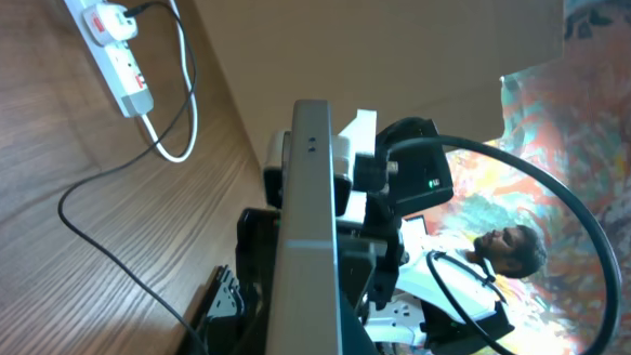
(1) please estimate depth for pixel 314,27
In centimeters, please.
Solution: Estimated at 83.9 cm.
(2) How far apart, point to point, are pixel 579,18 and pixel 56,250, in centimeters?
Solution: 275.1 cm
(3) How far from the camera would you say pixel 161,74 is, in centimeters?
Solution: Maybe 63.2 cm.
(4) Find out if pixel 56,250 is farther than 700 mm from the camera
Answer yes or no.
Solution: No.
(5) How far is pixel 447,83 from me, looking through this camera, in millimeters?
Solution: The camera is 874 mm from pixel 447,83.
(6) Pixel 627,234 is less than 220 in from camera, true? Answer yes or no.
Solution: Yes.
